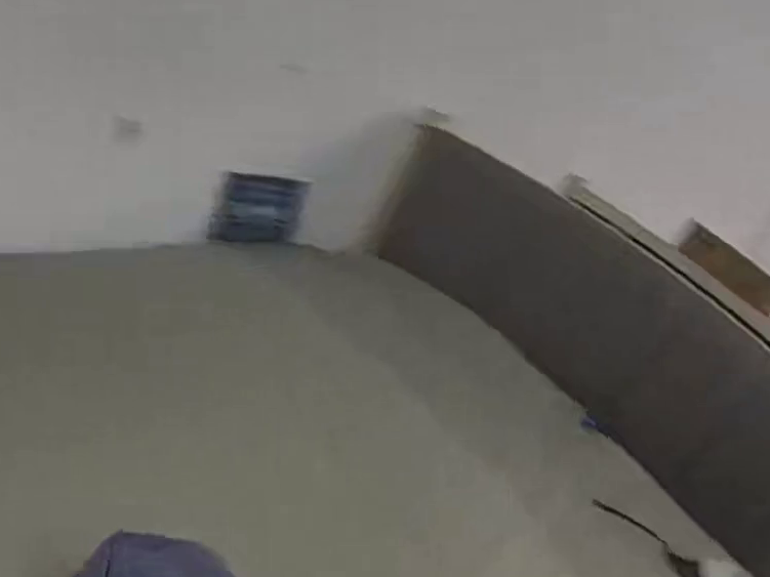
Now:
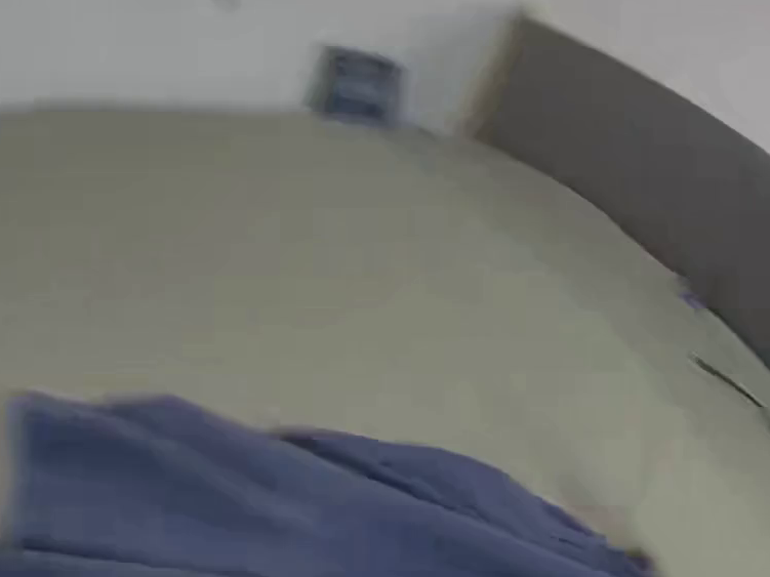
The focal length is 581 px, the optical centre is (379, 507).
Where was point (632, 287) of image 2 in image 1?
[517, 422]
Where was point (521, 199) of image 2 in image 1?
[402, 324]
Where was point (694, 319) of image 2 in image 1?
[582, 445]
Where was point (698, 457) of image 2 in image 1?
out of view
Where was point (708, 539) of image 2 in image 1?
out of view
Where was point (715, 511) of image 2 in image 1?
out of view
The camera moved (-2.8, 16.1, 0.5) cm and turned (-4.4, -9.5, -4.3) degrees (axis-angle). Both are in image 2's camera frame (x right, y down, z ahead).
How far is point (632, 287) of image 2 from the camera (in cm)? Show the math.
In image 1: (517, 422)
Lens distortion: too large to triangulate
Depth by eye ~ 77.5 cm
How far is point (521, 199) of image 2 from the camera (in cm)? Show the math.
In image 1: (402, 324)
Lens distortion: too large to triangulate
Depth by eye ~ 88.0 cm
